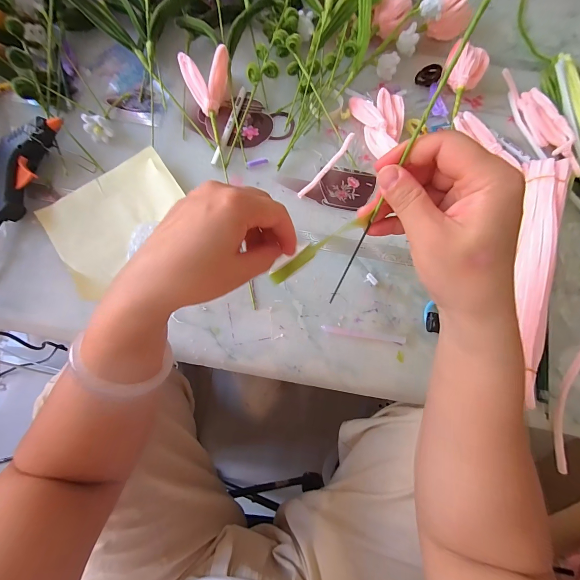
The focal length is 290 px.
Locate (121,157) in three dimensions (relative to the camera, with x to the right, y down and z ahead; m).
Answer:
(-0.228, -0.179, 0.398)

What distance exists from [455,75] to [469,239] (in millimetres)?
415

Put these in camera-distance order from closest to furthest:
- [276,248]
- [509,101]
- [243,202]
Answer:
[243,202] < [276,248] < [509,101]

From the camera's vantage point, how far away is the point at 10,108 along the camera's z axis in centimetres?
43.2

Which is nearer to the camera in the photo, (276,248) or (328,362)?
(276,248)

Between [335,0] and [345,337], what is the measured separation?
45.9cm

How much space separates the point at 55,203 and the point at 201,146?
0.20 meters

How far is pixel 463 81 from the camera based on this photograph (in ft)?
1.39

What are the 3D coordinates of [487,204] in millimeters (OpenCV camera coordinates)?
(106, -46, 157)

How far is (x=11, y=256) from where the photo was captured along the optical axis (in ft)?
1.18

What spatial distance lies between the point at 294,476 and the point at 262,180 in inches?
25.36

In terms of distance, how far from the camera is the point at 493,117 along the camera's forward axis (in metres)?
0.46

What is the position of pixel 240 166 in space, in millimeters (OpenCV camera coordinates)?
(-67, -168, 400)

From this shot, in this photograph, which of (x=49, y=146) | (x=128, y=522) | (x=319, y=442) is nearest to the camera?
(x=128, y=522)

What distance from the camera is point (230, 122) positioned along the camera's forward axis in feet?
1.36

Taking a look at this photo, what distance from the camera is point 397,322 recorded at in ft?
1.15

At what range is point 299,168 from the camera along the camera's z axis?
40.6 centimetres

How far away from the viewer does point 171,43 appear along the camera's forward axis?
0.44 m

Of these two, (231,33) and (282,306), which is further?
(231,33)

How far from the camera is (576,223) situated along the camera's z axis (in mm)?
382

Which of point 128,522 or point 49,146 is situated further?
point 49,146

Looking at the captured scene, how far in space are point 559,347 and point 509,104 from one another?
36.4 centimetres

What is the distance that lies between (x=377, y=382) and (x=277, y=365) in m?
0.12
